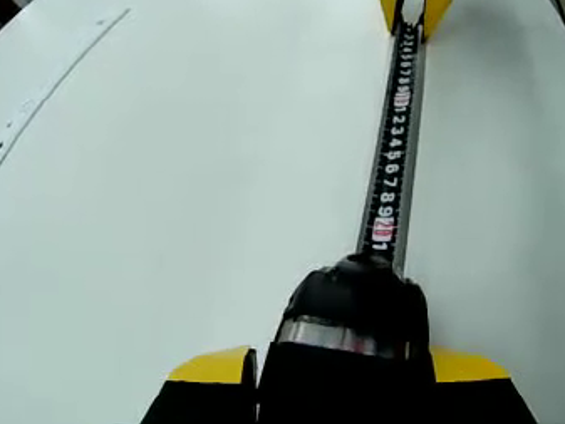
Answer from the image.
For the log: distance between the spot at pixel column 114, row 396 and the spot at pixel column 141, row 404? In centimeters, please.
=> 2.0 cm
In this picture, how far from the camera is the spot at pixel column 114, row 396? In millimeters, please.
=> 170 mm
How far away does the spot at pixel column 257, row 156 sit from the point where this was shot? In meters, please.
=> 0.235 m
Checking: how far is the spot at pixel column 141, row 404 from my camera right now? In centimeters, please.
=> 16.6 cm
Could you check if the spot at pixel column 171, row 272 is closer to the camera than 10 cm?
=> no
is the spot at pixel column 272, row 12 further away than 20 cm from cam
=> yes
